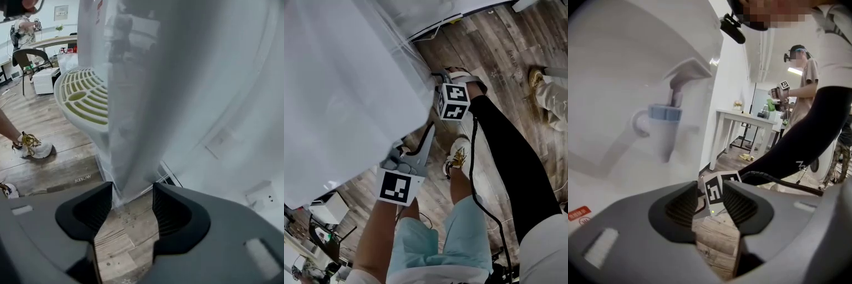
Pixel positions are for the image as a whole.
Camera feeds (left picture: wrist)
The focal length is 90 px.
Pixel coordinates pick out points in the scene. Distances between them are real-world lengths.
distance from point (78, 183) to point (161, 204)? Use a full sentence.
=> Point (78, 183) and point (161, 204) sit about 44.9 cm from each other.
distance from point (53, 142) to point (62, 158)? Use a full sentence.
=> Point (53, 142) and point (62, 158) sit about 15.8 cm from each other.
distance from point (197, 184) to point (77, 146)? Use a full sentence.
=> Point (197, 184) and point (77, 146) sit about 62.8 cm from each other.
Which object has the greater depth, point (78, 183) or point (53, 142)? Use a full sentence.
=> Of the pair point (78, 183) and point (53, 142), the one farther out is point (53, 142).
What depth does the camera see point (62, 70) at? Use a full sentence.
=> Point (62, 70) has a depth from the camera of 59.1 cm.
